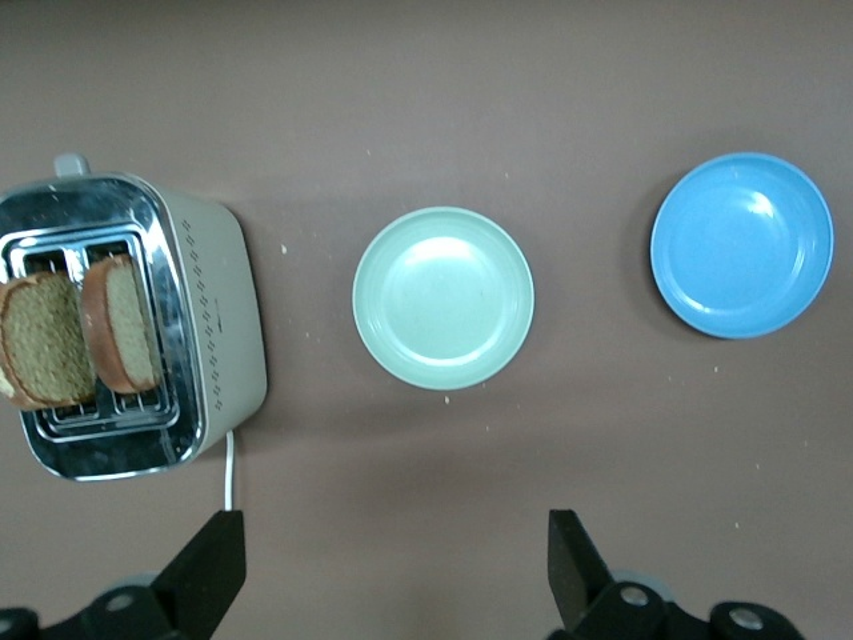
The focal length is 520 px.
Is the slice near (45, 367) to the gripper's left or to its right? left
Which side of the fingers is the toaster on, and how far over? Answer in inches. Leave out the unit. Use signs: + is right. -10.8
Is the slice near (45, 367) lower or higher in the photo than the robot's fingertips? higher
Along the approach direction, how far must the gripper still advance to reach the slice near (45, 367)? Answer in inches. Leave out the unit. 9.3
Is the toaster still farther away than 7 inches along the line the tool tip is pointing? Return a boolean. true
